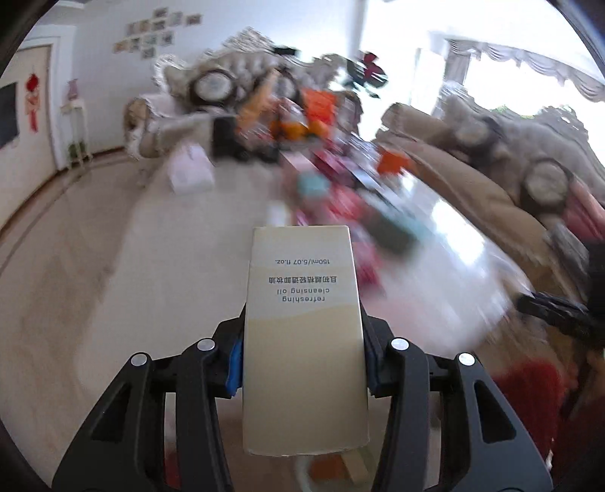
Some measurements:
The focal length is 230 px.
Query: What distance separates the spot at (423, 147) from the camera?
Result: 1174 mm
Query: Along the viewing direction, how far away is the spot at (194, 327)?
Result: 208 mm
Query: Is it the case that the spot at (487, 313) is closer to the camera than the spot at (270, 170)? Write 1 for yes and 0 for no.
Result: 1
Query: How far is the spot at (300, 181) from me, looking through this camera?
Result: 418 mm
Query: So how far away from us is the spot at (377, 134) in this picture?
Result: 1470 mm
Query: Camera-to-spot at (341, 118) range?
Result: 1433 mm
